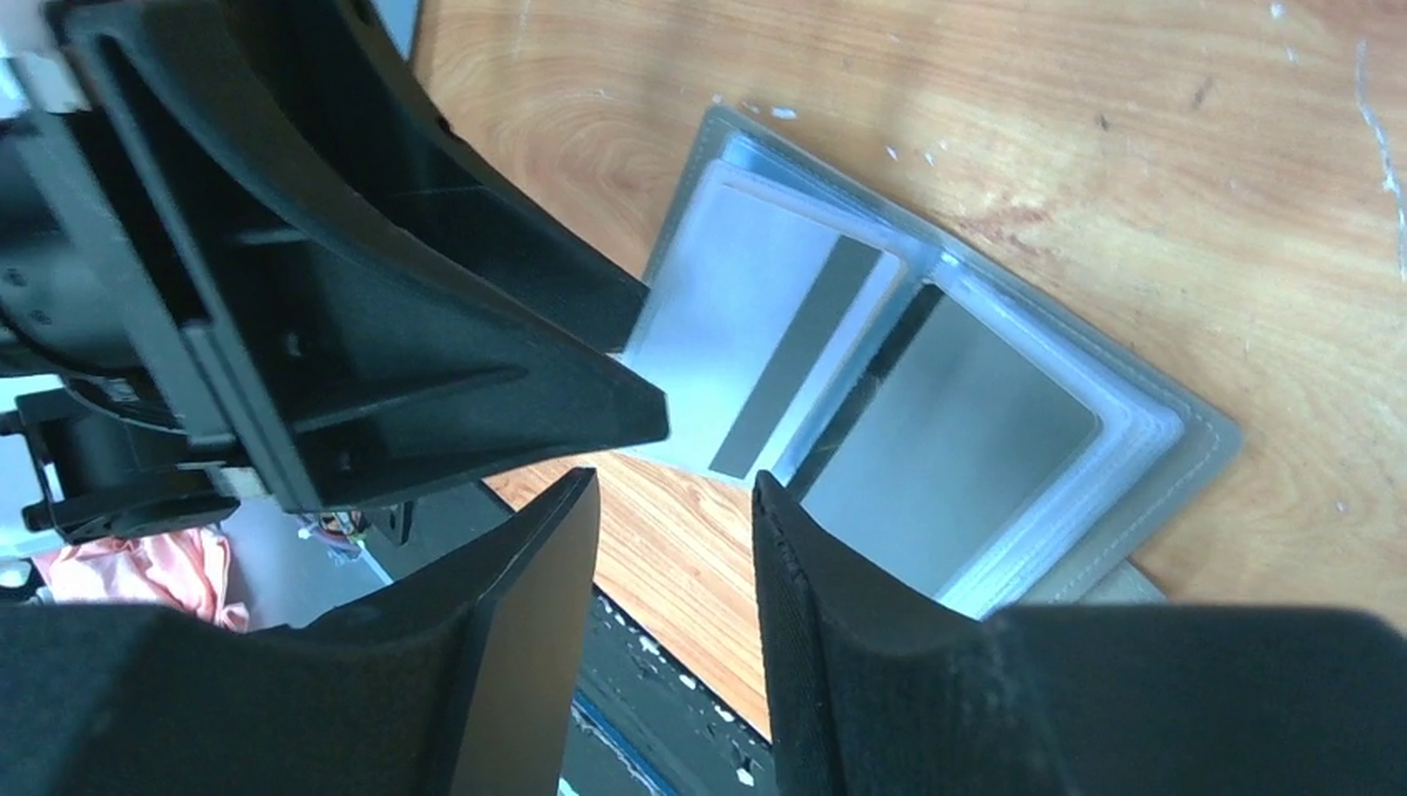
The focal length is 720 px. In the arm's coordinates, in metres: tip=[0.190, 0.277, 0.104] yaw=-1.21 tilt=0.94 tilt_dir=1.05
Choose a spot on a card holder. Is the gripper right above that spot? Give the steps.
Card holder: at (866, 365)
Where the gripper would land: (847, 424)
Offset right in the picture ≈ 0.004 m
Offset up in the picture ≈ 0.018 m
Picture right, in the arm's axes = (cos(yaw), sin(yaw)) = (cos(-1.21), sin(-1.21)) = (0.353, -0.936)
Picture up, in the arm's axes = (-sin(yaw), cos(yaw)) = (0.936, 0.353)
Move = offset right × picture right + offset up × picture up = 0.004 × (0.353, -0.936) + 0.018 × (0.936, 0.353) = (0.018, 0.003) m
New position = tip + move = (0.190, 0.277) + (0.018, 0.003) = (0.208, 0.280) m
Length of the move = √(0.018² + 0.003²) = 0.018 m
Lined up (within 0.02 m)? 0.018 < 0.02, so yes
